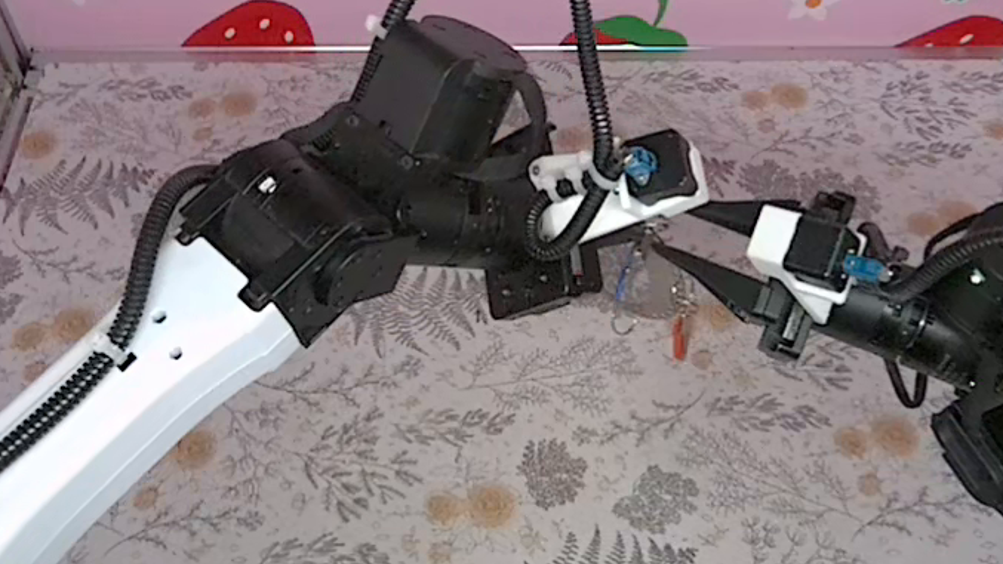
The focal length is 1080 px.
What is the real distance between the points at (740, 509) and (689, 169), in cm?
47.4
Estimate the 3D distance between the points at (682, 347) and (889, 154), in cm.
52.6
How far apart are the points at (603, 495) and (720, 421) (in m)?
0.127
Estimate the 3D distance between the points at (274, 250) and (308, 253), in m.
0.016
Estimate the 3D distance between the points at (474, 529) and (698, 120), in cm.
51.5
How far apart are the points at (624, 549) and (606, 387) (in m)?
0.148
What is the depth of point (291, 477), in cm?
92.6
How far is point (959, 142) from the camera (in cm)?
116.7
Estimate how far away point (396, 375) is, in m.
0.988
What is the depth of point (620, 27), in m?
1.238
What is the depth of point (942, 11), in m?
1.235
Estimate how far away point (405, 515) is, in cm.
90.5
